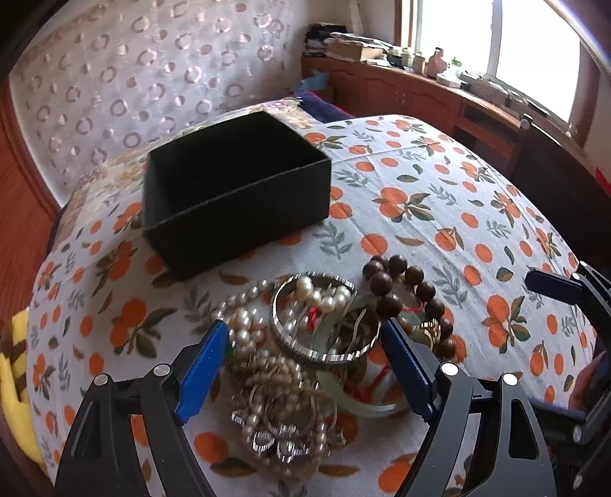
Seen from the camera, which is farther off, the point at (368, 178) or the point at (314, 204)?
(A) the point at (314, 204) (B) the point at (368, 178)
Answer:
B
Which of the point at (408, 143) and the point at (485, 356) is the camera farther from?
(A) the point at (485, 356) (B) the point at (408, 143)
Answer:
B
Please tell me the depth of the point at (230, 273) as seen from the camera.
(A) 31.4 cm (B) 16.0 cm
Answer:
B
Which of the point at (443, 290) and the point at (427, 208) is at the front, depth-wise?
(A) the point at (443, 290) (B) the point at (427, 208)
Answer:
A
